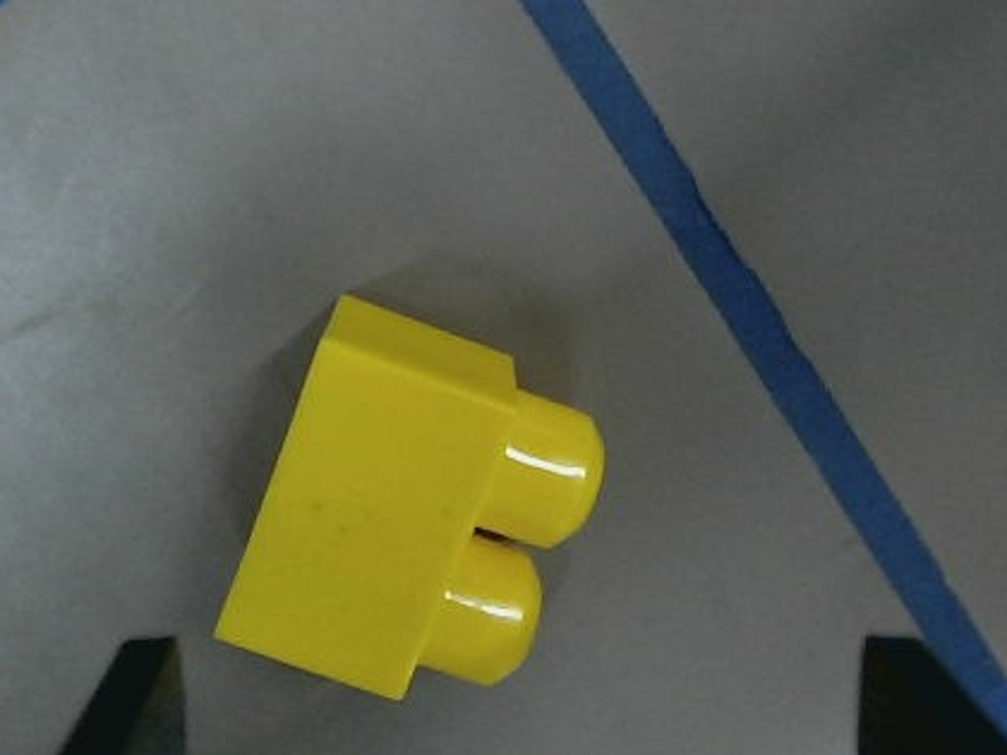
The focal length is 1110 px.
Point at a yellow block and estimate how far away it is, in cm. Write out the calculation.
Pixel: (380, 571)
Edges: (361, 687), (484, 347)
Size in the image = √((484 - 361)² + (687 - 347)²) = 362 px
Actual size ≈ 6.7 cm
Depth = focal length × actual size / size in the image = 1110 × 6.7 / 362 = 20.5 cm
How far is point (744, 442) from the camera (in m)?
0.224
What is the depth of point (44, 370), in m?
0.227
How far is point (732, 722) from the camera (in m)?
0.238
